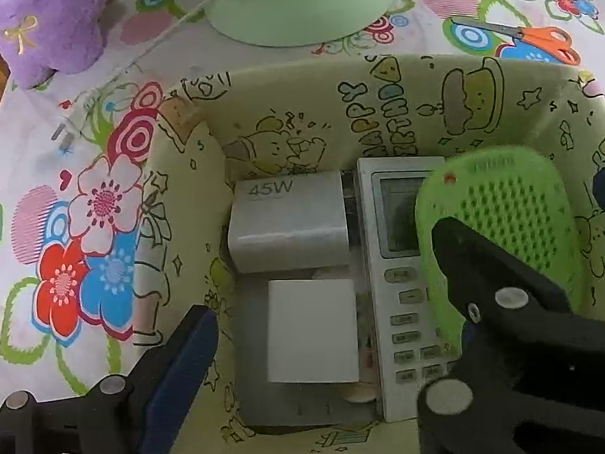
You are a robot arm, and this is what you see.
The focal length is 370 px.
Is the plain white block's width bigger than 0.8 inches? Answer yes or no.
=> Yes.
Estimate, in the real 3D scene, the distance from the plain white block at (313, 330) to the white remote control at (402, 273). In inches, please. Tell me briefly.
=> ~2 inches
